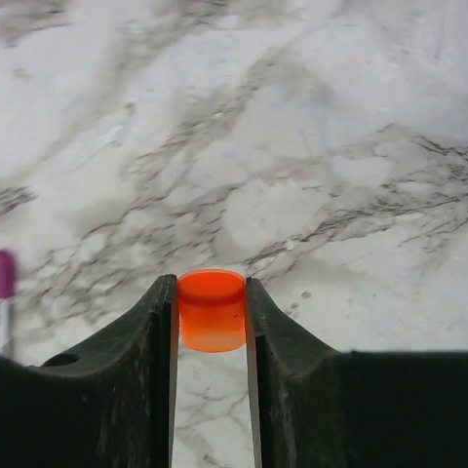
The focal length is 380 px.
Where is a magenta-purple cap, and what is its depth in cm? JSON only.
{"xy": [4, 258], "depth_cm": 29.8}
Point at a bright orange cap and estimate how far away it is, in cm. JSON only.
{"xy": [212, 294], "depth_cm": 13.9}
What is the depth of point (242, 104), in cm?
22.5
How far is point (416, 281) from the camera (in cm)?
23.7
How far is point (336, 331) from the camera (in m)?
0.26
